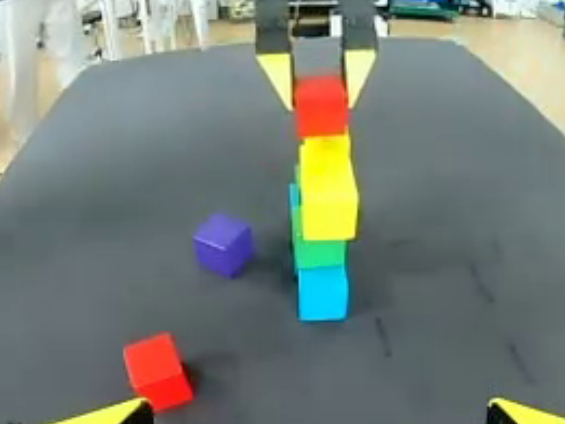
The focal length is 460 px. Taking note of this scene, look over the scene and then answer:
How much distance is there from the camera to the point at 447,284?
0.311m

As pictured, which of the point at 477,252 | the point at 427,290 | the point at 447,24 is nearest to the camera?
the point at 427,290

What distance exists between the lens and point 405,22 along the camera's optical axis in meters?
3.671

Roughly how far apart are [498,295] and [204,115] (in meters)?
0.391

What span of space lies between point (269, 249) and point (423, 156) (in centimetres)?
19.9

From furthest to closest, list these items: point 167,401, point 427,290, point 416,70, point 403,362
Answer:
point 416,70
point 427,290
point 403,362
point 167,401

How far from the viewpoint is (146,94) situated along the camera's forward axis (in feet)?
2.019

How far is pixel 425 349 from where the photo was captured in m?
0.268

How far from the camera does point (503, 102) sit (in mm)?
554

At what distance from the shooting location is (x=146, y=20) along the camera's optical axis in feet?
7.514

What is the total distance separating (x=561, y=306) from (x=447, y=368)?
0.361ft

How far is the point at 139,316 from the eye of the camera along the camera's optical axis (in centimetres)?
30.4

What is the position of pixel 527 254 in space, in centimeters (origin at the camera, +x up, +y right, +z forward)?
(-3.2, 19.5, 32.9)

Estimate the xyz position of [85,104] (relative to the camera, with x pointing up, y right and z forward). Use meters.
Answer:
(0.158, -0.288, 0.611)

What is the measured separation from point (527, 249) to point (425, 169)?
13.3 cm

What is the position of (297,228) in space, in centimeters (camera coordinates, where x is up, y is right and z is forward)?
(-1.0, 0.9, 28.1)

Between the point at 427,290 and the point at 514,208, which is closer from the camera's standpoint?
the point at 427,290

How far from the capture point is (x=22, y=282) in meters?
0.337

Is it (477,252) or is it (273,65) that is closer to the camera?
(273,65)

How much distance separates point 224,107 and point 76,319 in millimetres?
335

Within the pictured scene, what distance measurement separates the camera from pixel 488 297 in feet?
0.977

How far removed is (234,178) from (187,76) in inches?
11.61
